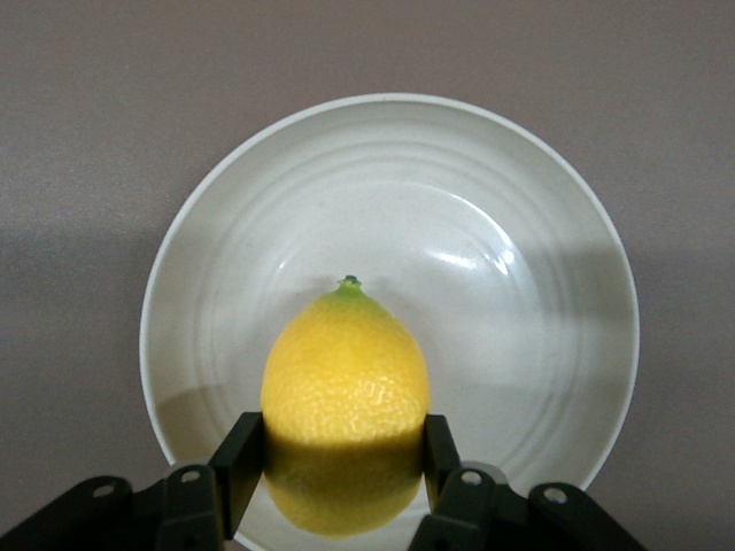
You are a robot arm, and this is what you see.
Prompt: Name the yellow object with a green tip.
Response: a lemon

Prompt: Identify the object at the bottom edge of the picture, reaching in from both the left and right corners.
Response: a black robot gripper

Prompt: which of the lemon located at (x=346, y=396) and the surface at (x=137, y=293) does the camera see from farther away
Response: surface at (x=137, y=293)

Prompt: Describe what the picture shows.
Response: A black two-fingered gripper holds a yellow lemon over a shallow white dish on a plain grayish-brown surface.

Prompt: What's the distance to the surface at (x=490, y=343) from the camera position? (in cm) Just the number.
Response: 19.7

